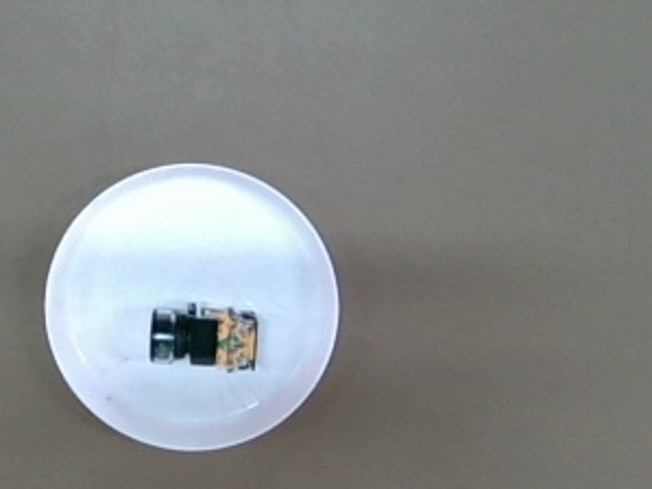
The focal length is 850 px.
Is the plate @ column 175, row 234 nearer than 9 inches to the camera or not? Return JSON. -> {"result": false}
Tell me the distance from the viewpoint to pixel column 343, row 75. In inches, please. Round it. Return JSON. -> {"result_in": 21}
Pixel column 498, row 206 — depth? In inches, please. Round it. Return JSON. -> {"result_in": 22}
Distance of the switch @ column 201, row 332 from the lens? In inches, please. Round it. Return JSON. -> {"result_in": 20}
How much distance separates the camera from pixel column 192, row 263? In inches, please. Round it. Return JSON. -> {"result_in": 21}
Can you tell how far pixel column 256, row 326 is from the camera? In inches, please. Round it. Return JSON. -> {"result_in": 21}
